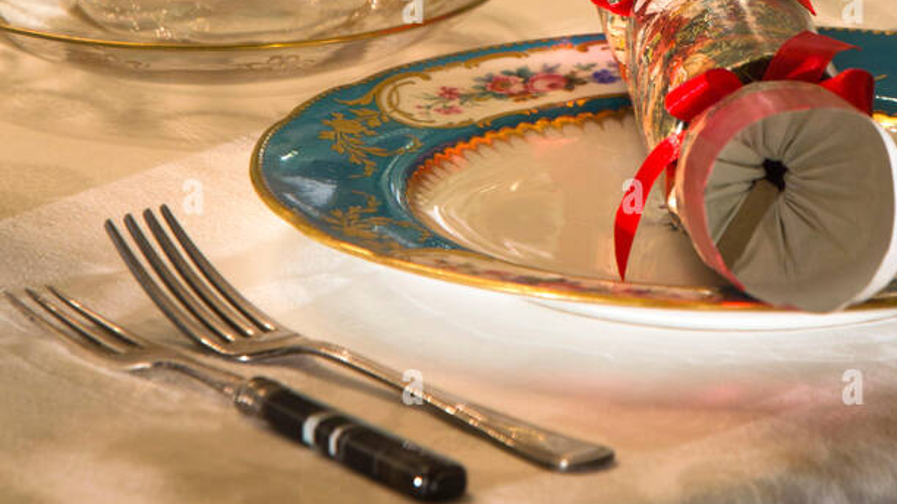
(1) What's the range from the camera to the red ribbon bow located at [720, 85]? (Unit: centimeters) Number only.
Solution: 81.1
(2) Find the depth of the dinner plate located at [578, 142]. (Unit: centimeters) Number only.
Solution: 89.7
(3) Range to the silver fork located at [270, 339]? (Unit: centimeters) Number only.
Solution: 81.7
